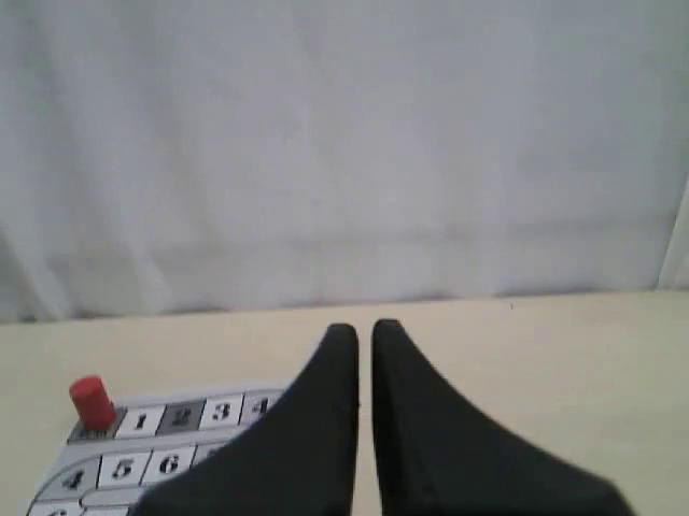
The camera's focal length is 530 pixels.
The range from the camera to the surface at (283, 301) is seven hundred eighty-nine millimetres.
As the crow flies, the surface at (460, 95) to the surface at (275, 259) is three hundred thirty-four millimetres.
The camera sees the surface at (211, 450) at a depth of five hundred fifty millimetres.
From where the picture was taken, the surface at (213, 198) is about seven hundred seventeen millimetres away.
The surface at (460, 95) is at a depth of six hundred thirty-one millimetres.
